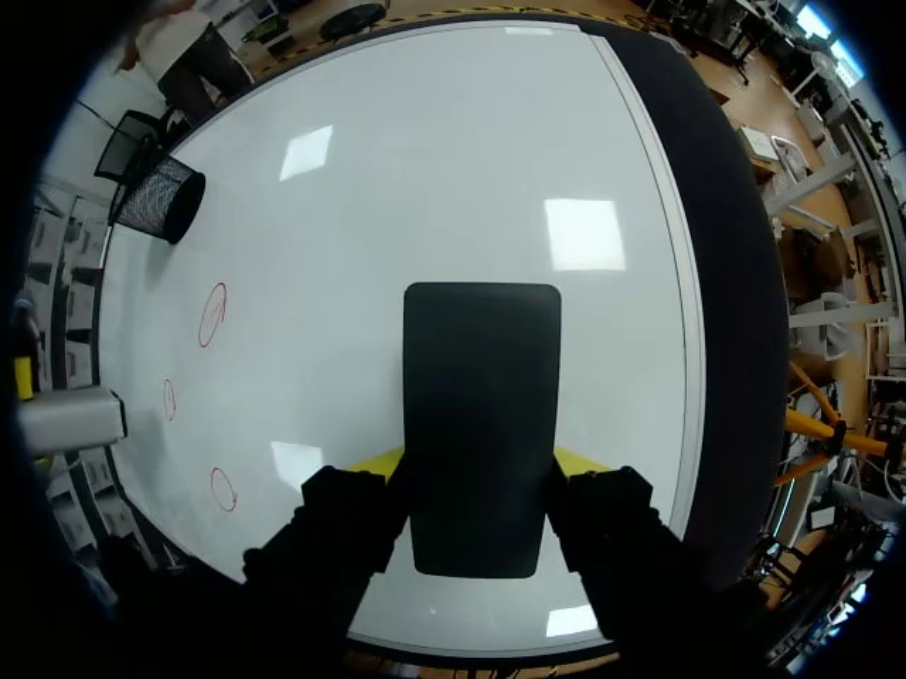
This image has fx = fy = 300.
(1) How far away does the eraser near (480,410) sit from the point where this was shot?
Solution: 8.8 centimetres
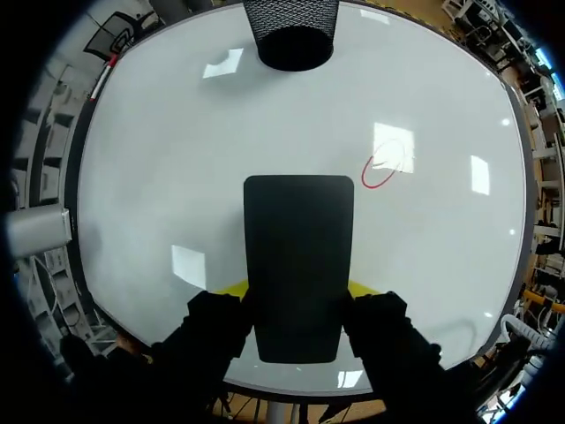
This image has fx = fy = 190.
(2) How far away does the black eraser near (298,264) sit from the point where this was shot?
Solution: 8.4 centimetres
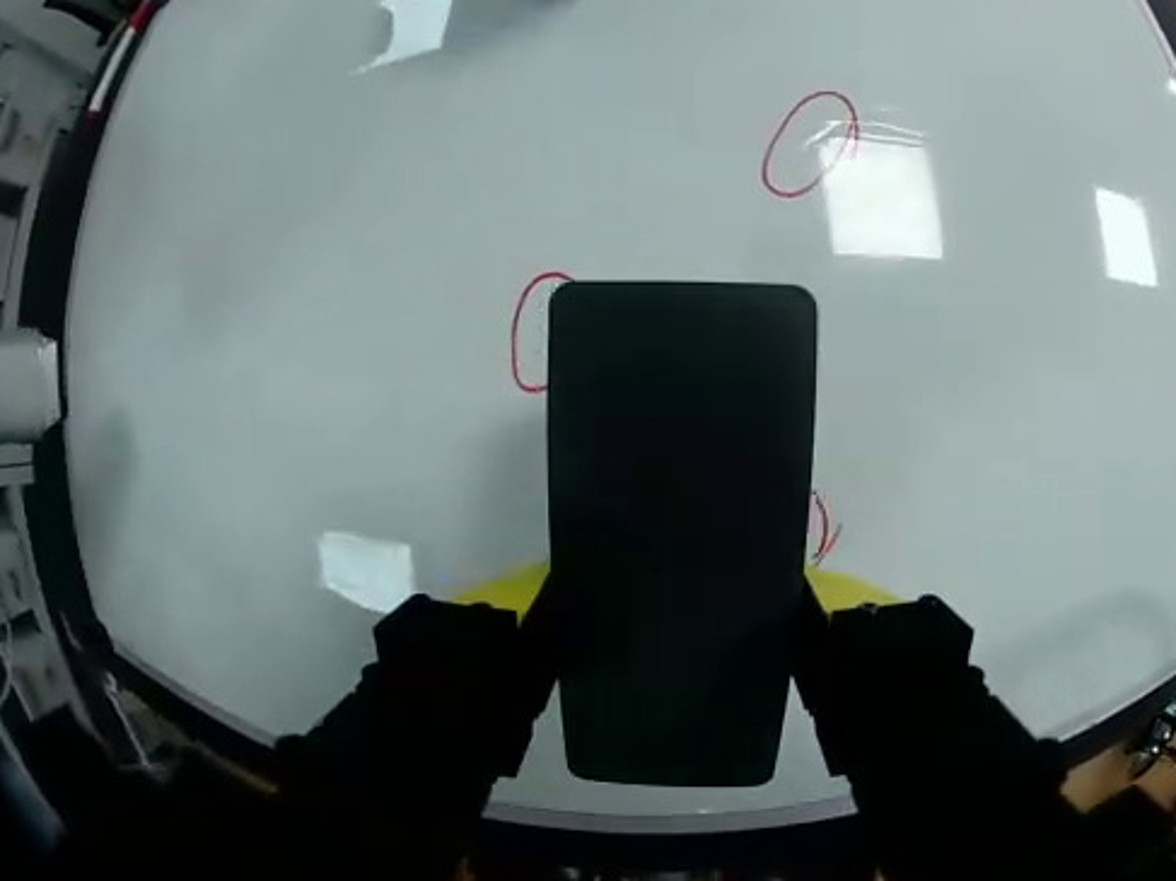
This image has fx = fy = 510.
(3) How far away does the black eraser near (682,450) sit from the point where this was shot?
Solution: 8.6 centimetres
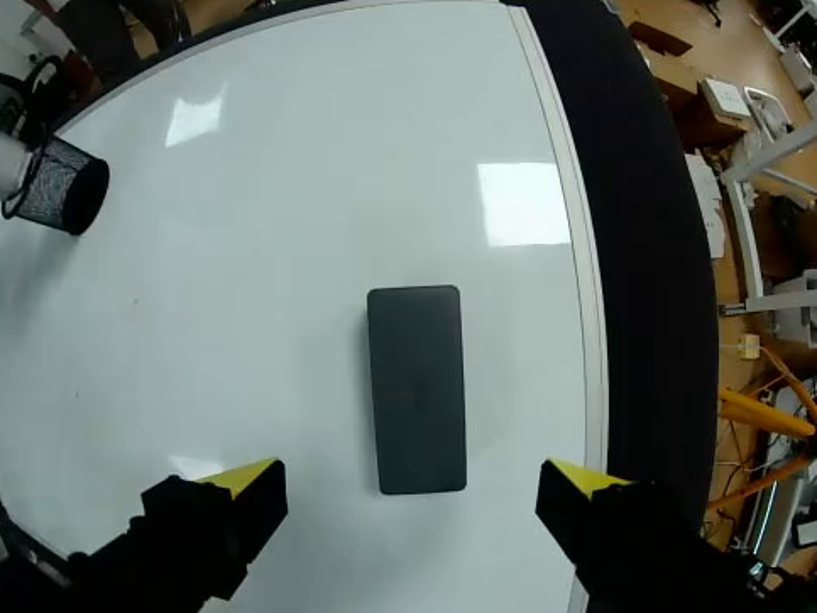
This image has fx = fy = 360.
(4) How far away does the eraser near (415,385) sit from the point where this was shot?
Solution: 17.7 centimetres
